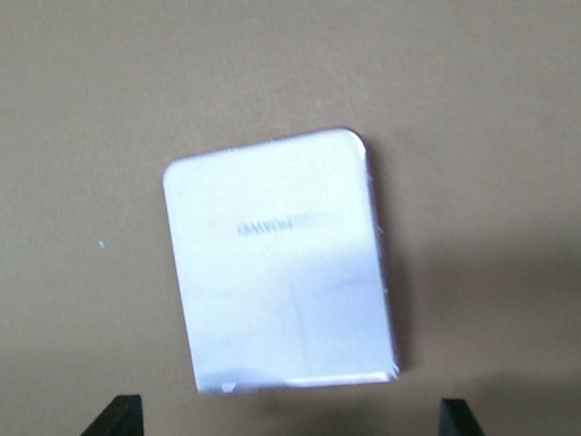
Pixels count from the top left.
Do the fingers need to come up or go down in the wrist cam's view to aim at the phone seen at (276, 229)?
Up
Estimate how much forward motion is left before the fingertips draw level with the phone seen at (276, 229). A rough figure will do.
About 17 millimeters
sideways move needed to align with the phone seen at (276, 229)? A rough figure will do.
Left: 7 millimeters
